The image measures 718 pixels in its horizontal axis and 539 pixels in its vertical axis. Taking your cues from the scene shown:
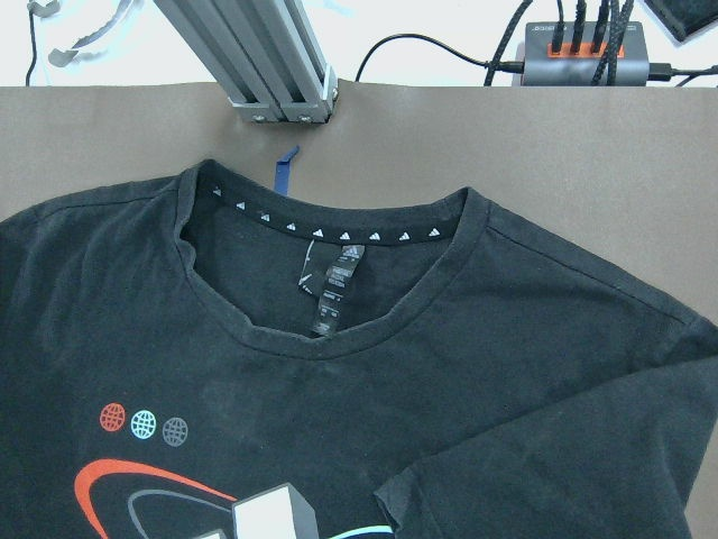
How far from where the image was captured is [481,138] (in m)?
0.34

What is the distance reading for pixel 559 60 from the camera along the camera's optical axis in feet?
1.36

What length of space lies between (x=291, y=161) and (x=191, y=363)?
0.15 metres

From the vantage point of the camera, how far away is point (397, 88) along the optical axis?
354 mm

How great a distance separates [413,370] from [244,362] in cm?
10.7

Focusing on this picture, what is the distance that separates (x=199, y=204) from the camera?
36.0 cm

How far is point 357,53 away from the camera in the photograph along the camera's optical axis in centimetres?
44.9

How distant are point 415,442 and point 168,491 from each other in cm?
15.7

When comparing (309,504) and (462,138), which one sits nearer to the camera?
(309,504)

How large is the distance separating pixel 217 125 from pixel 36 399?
0.23 m

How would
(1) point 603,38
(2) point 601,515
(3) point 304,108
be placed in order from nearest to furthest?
(2) point 601,515 < (3) point 304,108 < (1) point 603,38

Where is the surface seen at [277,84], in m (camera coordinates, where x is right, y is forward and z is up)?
(-0.051, 0.319, 0.112)

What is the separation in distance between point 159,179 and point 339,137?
0.13 m

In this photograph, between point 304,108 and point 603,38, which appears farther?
point 603,38

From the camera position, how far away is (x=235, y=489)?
0.32 m

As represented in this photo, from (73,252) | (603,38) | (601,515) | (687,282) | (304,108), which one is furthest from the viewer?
(603,38)

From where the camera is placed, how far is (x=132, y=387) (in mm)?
342

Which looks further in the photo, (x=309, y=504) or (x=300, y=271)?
(x=300, y=271)

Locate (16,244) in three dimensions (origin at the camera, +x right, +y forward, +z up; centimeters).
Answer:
(-25.2, 37.9, 1.7)

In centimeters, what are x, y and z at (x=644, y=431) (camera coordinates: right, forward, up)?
(15.0, 27.4, -8.7)

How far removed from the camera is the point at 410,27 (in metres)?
0.45

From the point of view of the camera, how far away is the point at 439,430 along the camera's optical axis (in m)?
0.30

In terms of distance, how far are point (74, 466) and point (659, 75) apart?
19.95 inches
